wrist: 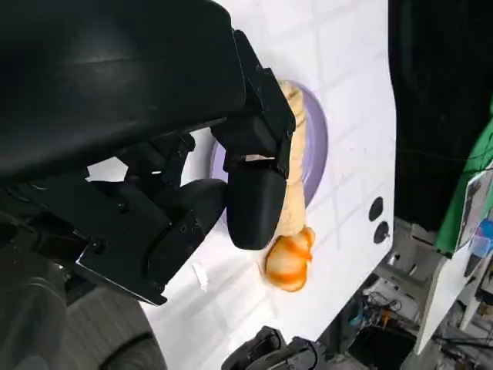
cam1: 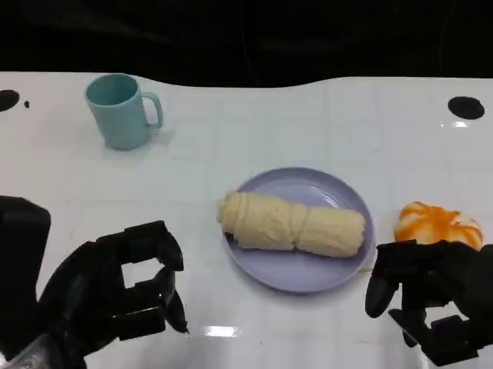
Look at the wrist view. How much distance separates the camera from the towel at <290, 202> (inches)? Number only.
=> 13.7
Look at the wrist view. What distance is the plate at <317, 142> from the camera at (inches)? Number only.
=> 16.7
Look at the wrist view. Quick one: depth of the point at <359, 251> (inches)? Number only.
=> 26.6
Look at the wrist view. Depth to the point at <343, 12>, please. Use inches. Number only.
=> 16.3
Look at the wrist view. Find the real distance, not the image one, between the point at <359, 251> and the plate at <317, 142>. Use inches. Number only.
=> 14.1
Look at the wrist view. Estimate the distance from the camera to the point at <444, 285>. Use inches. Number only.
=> 42.0
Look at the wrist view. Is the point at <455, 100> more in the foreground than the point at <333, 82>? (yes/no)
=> No.
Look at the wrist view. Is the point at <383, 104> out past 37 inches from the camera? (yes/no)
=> No.
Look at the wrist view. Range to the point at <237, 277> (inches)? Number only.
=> 16.7
